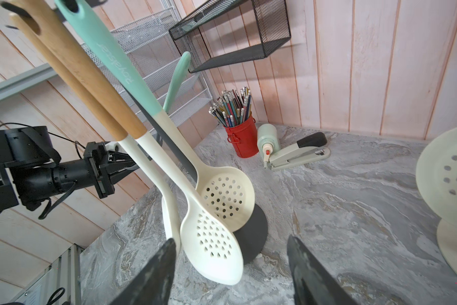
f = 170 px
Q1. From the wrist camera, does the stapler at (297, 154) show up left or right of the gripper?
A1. Right, that's it.

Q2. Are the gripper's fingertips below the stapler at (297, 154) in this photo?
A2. Yes.

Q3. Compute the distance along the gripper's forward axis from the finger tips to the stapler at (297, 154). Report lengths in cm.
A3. 32.7 cm from the fingertips.

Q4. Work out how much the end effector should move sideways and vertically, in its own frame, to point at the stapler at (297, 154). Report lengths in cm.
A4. Move the gripper 16.2 cm right and 11.7 cm down.

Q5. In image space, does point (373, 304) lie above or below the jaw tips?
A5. In the image, point (373, 304) is below the jaw tips.

